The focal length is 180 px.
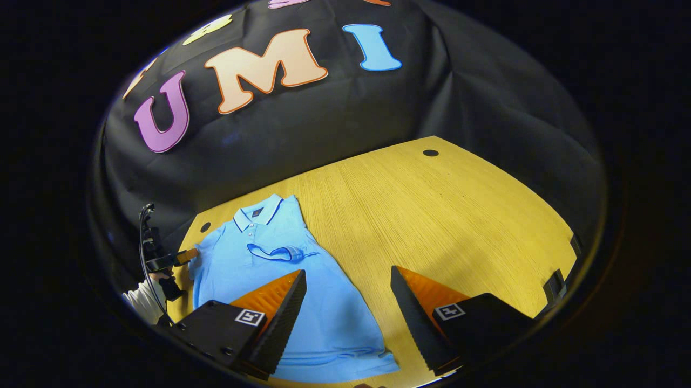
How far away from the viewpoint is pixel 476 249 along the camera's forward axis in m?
0.228

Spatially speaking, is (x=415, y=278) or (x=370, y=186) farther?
(x=370, y=186)

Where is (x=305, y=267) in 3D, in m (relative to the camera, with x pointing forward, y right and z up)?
(0.285, -0.074, -0.141)

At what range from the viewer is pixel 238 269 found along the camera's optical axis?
11.58 inches

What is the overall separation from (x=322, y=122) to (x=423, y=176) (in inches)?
14.18

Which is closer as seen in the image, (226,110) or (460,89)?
(226,110)

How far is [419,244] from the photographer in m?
0.274

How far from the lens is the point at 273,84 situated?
0.372 meters

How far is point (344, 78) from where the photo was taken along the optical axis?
42.7 cm

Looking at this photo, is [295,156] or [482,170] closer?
[482,170]

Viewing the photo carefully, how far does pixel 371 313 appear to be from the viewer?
0.195 meters

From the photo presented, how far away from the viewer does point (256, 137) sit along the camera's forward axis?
1.506ft

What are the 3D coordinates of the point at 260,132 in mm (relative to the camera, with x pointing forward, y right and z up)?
(455, -266, 231)

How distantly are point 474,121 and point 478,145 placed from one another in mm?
138

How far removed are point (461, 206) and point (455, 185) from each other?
84mm

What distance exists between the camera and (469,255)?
22.6cm

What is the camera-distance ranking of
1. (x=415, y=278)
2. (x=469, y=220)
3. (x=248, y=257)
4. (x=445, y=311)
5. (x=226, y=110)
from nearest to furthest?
(x=445, y=311)
(x=415, y=278)
(x=469, y=220)
(x=248, y=257)
(x=226, y=110)

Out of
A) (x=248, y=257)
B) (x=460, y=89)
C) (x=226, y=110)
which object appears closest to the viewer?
(x=248, y=257)

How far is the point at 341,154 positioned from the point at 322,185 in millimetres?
176

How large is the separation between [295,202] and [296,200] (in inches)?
0.62

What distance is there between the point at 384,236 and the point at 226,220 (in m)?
0.476

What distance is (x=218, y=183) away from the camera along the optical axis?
497 mm

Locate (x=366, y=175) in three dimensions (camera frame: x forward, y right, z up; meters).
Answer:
(0.489, 0.059, 0.073)
